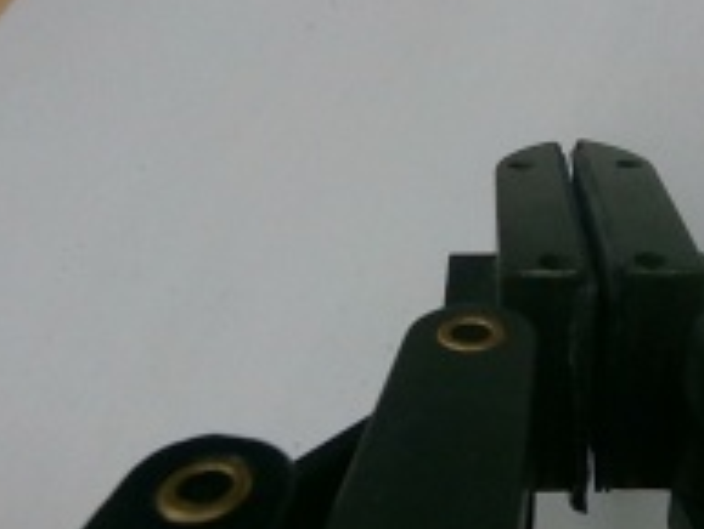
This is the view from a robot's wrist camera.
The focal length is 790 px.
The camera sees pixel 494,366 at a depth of 67 mm.
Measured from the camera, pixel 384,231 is 156 mm away.
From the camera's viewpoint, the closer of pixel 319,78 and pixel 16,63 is pixel 319,78.
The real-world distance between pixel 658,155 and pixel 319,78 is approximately 90 mm.
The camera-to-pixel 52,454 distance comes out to 181 mm.
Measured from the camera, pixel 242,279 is 173 mm away.
